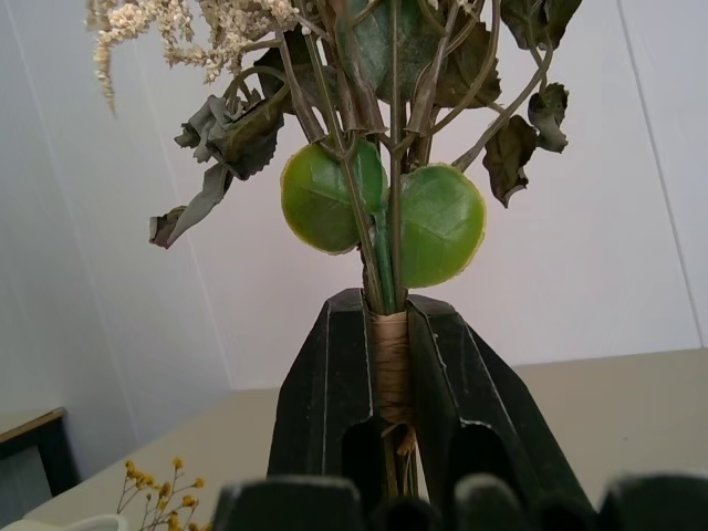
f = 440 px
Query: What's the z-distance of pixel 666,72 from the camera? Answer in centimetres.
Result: approximately 48.4 centimetres
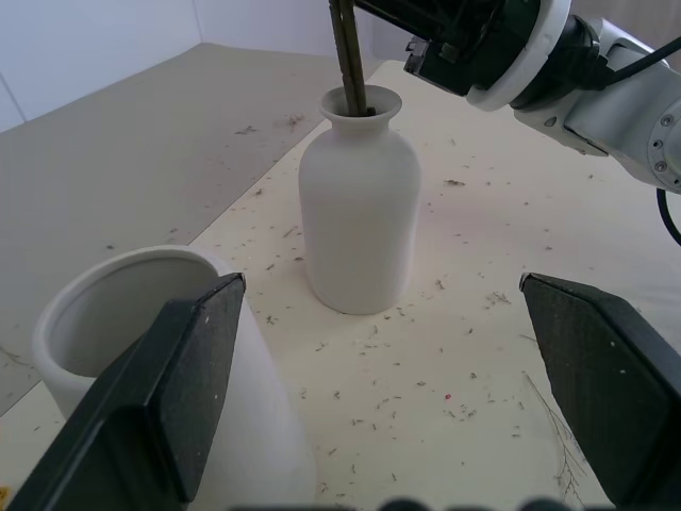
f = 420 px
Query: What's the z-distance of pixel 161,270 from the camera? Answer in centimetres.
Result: approximately 14.7 centimetres
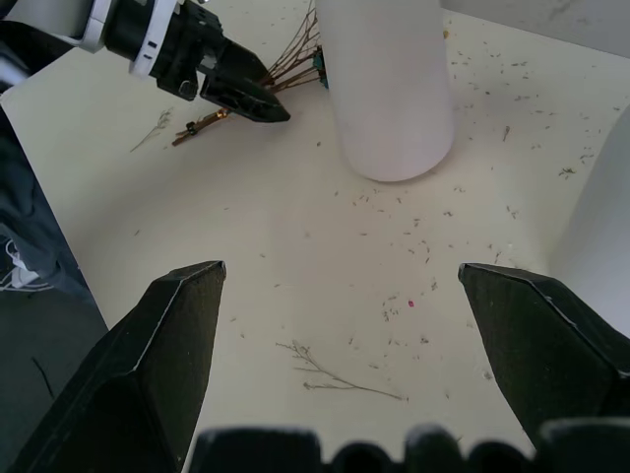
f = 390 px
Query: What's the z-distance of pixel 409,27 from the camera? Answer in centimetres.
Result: approximately 19.1 centimetres
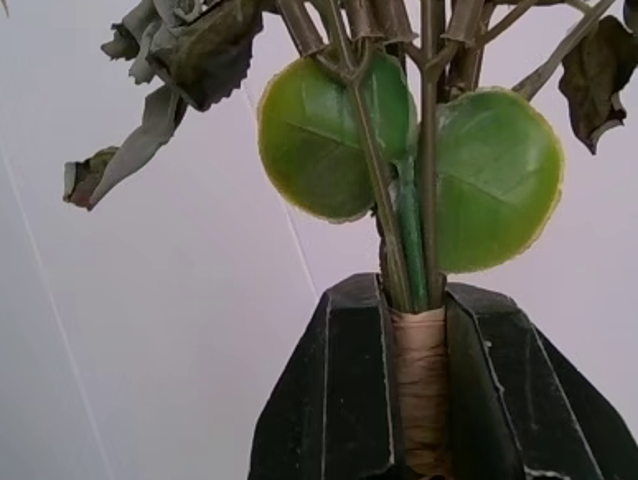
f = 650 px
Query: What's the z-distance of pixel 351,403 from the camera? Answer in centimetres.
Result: approximately 6.6 centimetres
